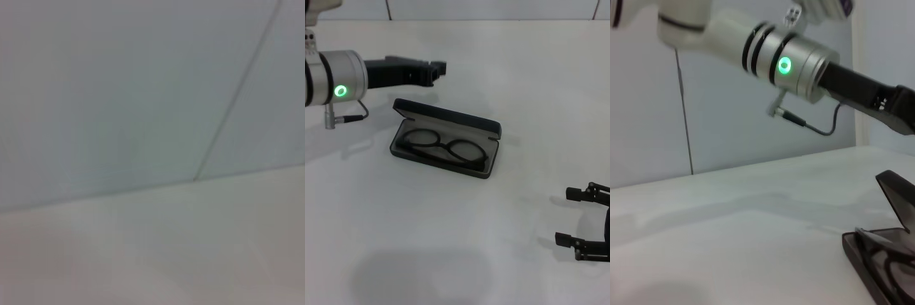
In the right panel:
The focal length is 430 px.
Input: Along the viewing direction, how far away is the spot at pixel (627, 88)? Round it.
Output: approx. 75 centimeters
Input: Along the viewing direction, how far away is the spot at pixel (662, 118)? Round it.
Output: approx. 79 centimeters
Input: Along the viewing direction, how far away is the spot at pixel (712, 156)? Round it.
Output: approx. 84 centimeters
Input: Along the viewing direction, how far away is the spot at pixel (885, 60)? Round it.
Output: approx. 83 centimeters
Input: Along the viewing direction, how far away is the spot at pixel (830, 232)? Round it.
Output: approx. 52 centimeters
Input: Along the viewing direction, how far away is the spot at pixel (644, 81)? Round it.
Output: approx. 76 centimeters
